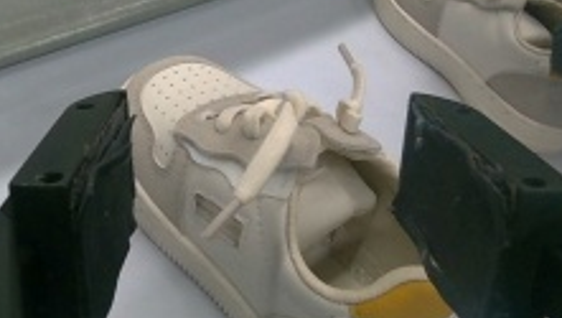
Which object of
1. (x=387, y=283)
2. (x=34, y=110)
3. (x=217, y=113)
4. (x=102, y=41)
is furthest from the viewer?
(x=102, y=41)

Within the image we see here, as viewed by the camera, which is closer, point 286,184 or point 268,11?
point 286,184

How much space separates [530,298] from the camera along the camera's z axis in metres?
0.085

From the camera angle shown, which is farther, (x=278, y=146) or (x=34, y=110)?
(x=34, y=110)

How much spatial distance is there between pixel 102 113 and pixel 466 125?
0.206 ft

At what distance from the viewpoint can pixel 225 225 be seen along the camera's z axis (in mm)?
177

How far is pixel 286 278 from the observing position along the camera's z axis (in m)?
0.164

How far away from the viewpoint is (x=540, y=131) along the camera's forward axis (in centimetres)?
31.9

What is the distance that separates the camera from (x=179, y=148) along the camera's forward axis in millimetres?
197

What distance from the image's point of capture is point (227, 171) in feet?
0.595

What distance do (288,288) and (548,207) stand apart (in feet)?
0.316

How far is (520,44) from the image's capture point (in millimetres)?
308

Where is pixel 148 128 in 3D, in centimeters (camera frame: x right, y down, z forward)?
(-5.1, -1.2, 20.9)

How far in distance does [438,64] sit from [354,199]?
0.599 ft

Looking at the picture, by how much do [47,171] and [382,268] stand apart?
152mm

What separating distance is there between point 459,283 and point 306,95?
0.215 m

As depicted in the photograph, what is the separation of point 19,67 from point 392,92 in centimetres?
20.2

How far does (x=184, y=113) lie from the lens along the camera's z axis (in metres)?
0.207

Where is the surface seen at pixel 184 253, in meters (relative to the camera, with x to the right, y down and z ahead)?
(-0.035, 0.034, 0.200)

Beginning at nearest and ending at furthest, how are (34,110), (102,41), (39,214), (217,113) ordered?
(39,214) < (217,113) < (34,110) < (102,41)

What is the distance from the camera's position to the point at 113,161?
8.8 centimetres

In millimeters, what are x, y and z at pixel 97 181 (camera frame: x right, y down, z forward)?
(-28, 3, 81)

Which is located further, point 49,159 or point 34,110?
point 34,110
